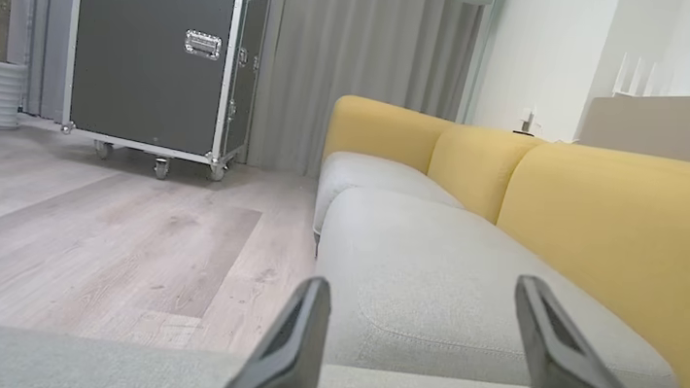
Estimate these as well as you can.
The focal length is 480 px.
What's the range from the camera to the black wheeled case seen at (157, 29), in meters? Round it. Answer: Close to 2.47 m.
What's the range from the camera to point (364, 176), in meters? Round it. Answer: Close to 1.96 m.
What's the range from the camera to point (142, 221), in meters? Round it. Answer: Close to 1.89 m.
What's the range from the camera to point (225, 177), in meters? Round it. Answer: Close to 2.99 m.
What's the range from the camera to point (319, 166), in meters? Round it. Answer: Close to 3.72 m.
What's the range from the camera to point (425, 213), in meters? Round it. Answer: Close to 1.32 m.
